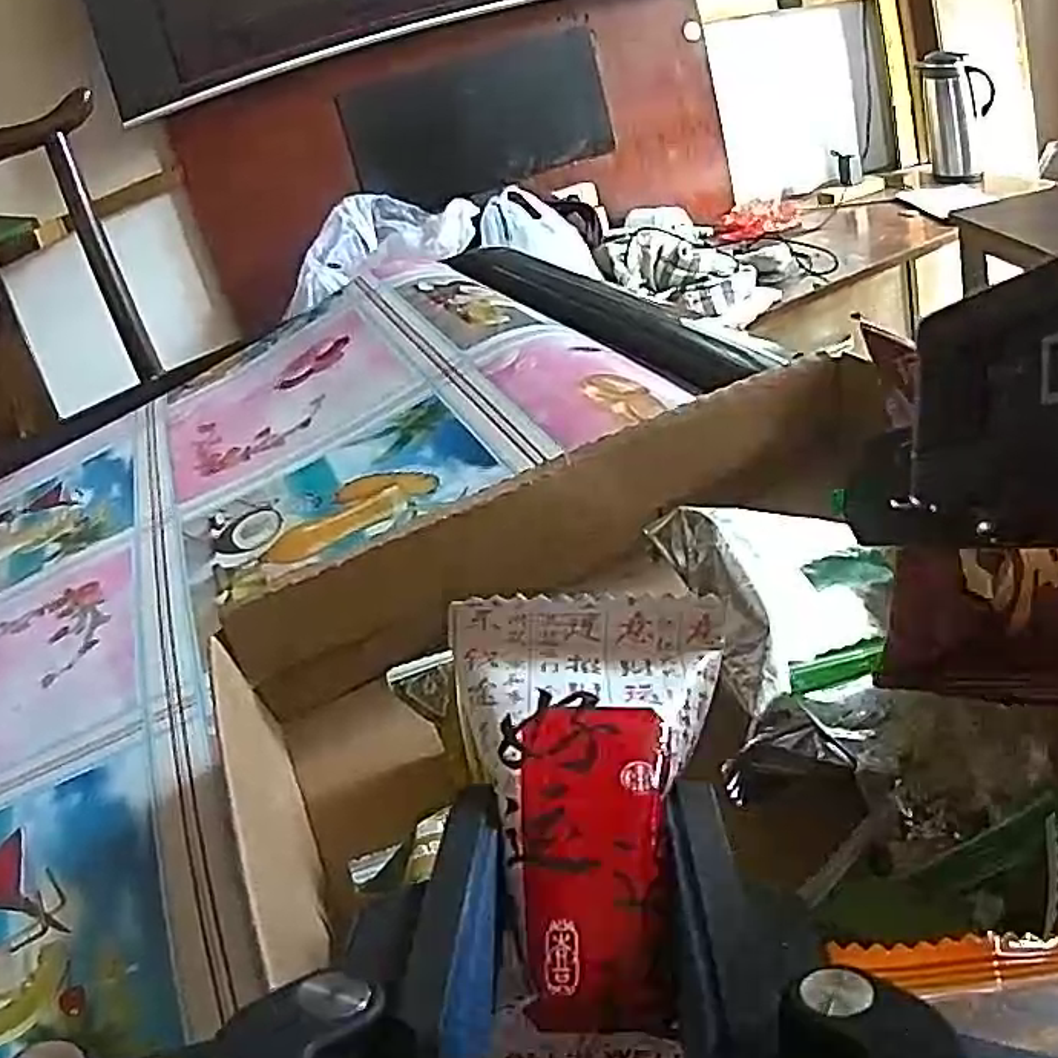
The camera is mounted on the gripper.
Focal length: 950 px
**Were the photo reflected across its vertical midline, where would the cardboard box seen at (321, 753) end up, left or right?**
right

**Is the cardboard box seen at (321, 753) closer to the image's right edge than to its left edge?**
no

